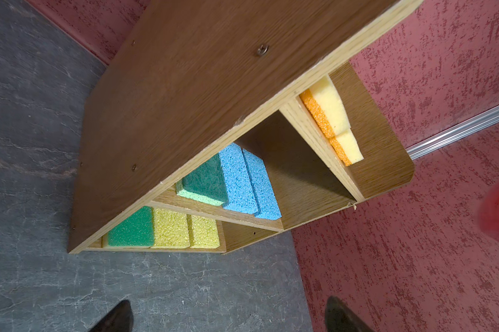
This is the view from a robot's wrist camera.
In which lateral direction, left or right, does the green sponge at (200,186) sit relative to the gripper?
left
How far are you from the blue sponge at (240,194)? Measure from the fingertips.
23.4 cm
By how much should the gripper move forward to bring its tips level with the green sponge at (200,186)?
15.9 cm
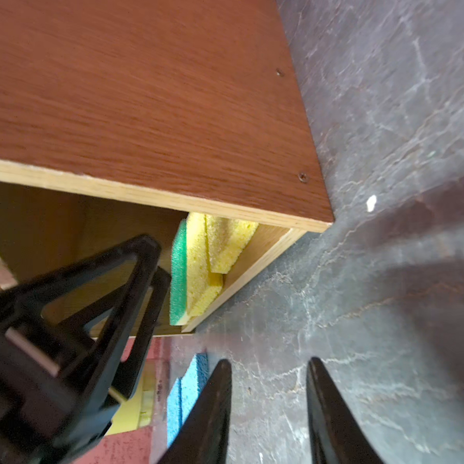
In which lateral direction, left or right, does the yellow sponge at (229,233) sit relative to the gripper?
left
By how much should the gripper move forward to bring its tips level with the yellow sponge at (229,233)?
11.4 cm
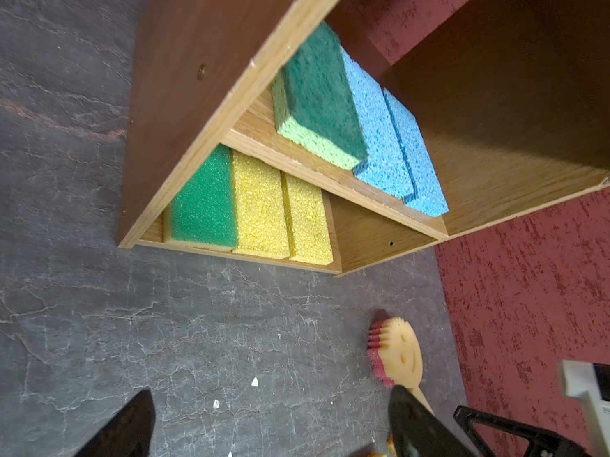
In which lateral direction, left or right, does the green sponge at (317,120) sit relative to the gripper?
right
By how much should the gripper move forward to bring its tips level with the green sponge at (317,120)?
11.2 cm
